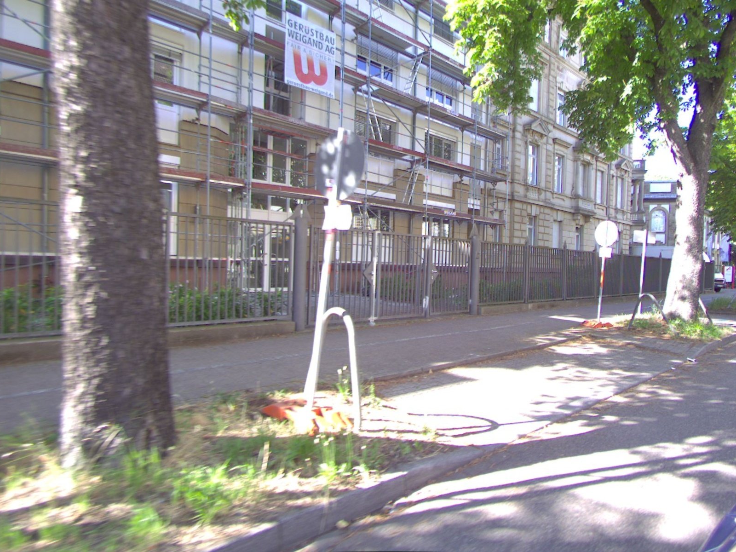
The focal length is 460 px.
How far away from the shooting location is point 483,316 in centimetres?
1151

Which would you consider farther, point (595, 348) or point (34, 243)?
point (34, 243)

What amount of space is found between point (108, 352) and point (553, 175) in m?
25.0

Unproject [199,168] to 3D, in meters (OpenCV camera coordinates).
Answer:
(-4.75, -2.93, 13.15)

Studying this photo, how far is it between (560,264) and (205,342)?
12.1 m

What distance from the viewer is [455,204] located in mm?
20439

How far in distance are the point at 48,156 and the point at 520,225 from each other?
66.2 ft

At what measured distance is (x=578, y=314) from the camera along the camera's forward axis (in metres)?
12.6

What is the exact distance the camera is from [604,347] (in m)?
8.51

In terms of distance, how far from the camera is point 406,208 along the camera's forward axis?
1702 centimetres

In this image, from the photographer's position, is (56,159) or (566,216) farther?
(566,216)

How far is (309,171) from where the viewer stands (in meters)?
16.1

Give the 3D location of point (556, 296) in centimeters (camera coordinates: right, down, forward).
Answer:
(634, 67, 1505)

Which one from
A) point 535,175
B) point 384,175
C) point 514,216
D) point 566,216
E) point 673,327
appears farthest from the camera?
point 566,216

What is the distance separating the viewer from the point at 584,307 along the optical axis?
14511mm

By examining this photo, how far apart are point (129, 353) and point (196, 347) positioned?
885 mm

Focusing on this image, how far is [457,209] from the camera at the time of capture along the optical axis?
2058cm

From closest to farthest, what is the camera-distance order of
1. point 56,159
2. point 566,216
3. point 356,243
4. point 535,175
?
point 56,159 → point 356,243 → point 535,175 → point 566,216

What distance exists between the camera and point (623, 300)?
18118mm

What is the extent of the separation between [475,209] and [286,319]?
12.3 metres

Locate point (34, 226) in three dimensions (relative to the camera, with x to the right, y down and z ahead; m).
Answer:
(-7.61, -1.10, 10.80)

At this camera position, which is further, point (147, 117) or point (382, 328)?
point (382, 328)

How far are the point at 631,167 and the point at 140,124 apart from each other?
37.1 meters
